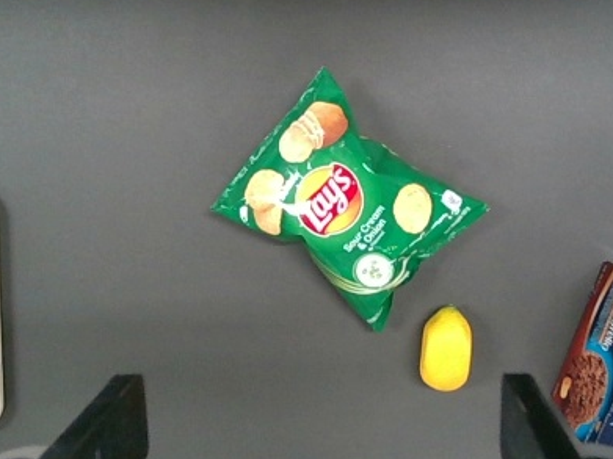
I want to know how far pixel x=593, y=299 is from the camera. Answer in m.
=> 0.588m
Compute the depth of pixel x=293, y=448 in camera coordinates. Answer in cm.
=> 64.4cm
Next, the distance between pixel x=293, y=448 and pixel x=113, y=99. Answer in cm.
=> 38.2cm
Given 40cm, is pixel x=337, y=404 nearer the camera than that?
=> No
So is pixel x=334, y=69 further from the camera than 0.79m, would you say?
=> No
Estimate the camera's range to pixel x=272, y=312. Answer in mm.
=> 618mm
